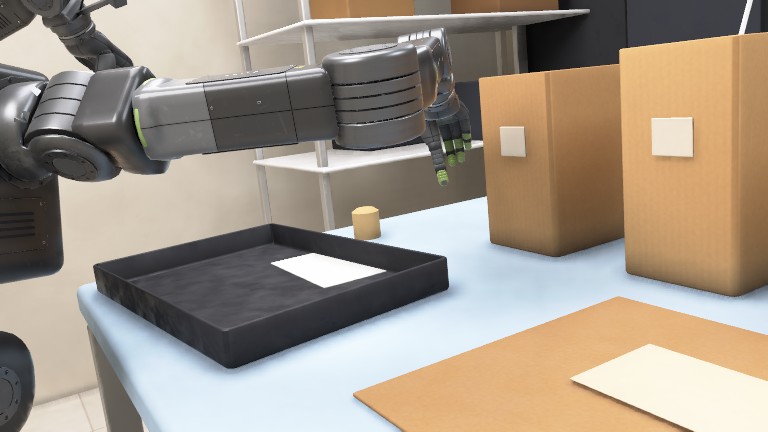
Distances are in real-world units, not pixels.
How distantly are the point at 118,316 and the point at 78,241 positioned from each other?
1717mm

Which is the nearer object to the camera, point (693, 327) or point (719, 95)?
point (693, 327)

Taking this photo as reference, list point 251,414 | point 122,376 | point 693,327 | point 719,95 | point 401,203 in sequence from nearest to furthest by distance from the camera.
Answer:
point 251,414, point 693,327, point 719,95, point 122,376, point 401,203

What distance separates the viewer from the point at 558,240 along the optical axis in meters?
1.071

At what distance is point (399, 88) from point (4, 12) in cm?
73.6

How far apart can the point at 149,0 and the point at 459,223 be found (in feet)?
5.908

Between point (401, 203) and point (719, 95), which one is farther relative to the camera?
point (401, 203)

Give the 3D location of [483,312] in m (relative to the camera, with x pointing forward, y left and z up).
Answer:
(0.864, -0.130, -0.126)

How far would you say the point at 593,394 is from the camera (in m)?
0.609

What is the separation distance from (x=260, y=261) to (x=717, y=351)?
80.0 cm

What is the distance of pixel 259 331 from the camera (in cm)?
77.4

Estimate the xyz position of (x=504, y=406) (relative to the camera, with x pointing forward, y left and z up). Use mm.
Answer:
(603, -110, -174)

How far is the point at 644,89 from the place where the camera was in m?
0.875

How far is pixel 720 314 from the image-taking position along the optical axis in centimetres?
77.8

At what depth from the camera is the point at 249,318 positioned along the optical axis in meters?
0.915

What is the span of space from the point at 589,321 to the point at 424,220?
720 mm

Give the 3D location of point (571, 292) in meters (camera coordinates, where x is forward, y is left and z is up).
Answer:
(0.906, -0.258, -0.105)

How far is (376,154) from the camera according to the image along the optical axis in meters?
2.287

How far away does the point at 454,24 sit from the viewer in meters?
2.427

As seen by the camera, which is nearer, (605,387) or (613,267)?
(605,387)

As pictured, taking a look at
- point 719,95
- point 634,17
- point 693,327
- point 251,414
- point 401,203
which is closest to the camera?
point 251,414

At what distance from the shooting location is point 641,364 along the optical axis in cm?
65.0

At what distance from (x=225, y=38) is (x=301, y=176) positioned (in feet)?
2.218
